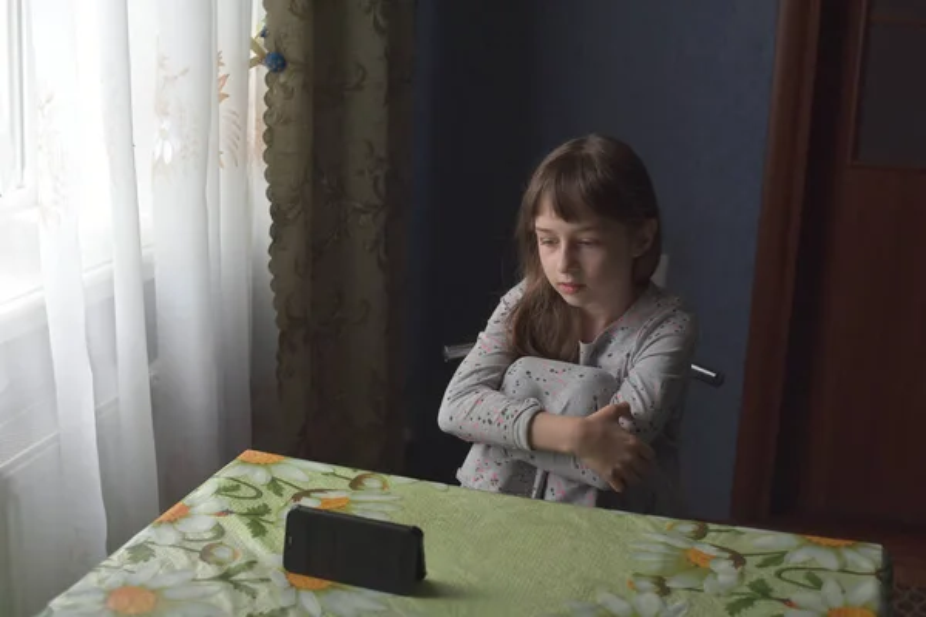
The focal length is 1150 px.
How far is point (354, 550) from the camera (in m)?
1.090
